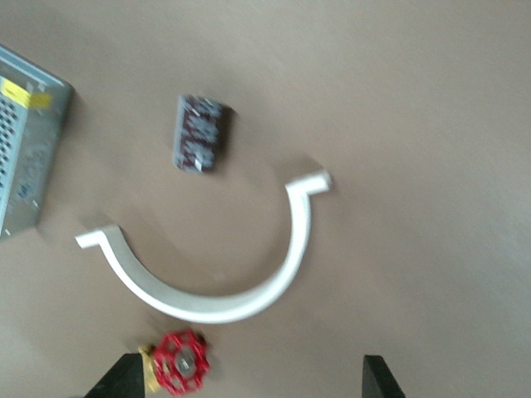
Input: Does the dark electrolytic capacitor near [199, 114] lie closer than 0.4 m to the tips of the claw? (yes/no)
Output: yes
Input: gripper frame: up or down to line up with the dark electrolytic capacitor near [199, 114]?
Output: Shift up.
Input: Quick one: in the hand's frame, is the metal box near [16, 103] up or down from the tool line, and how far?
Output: Shift 14.1 cm up.
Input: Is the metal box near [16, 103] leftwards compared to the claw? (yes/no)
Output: yes
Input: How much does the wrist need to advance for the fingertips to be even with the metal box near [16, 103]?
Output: 9.0 cm along the approach axis.
